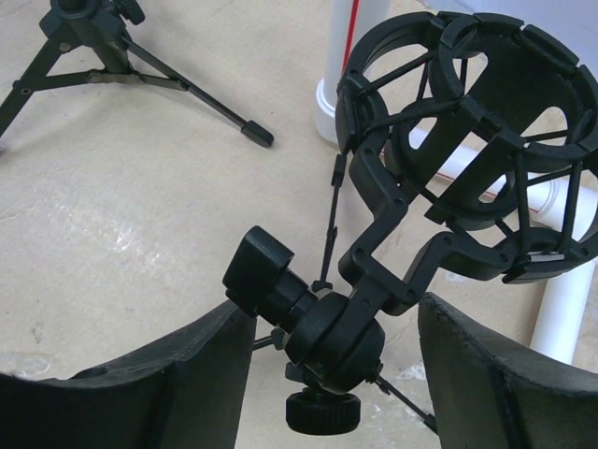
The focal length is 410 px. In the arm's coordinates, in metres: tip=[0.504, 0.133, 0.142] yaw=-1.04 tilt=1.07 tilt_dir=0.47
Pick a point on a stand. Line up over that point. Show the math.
Stand: at (82, 22)
Spot straight below the gripper: (336, 301)
Gap right in the picture ≈ -0.134 m
Gap up in the picture ≈ 0.151 m
Picture right, in the arm's axes = (cos(yaw), sin(yaw)) = (cos(-1.04), sin(-1.04)) = (0.506, -0.862)
Picture up, in the arm's axes = (-sin(yaw), cos(yaw)) = (0.862, 0.506)
Move = gap right × picture right + gap up × picture up = -0.134 × (0.506, -0.862) + 0.151 × (0.862, 0.506) = (0.062, 0.192) m
Goal = tip + move = (0.504, 0.133) + (0.062, 0.192) = (0.566, 0.325) m
Length of the move = √(0.062² + 0.192²) = 0.202 m
Already lined up (within 0.02 m)? 0.202 ≥ 0.02, so no
